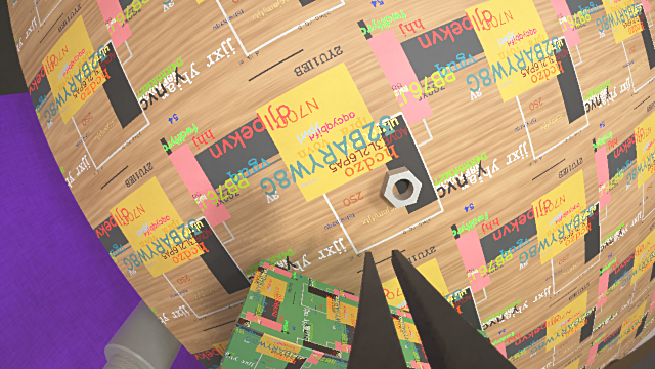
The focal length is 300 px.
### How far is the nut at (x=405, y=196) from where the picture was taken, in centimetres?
About 22.3 cm from the camera.

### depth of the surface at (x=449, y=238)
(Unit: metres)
It's 0.242 m away.

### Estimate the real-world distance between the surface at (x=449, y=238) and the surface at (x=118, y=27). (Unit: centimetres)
roughly 34.1 cm

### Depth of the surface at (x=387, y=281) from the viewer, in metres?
0.254 m or so.

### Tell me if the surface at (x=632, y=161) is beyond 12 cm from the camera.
yes

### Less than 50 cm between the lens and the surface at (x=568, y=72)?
yes

